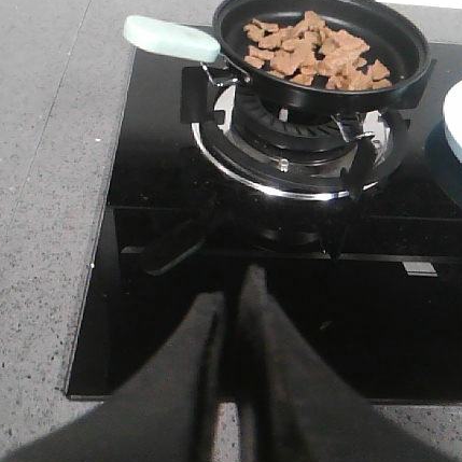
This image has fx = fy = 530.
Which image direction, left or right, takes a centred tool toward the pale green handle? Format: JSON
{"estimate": "left"}
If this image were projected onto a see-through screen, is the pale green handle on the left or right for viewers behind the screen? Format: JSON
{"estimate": "right"}
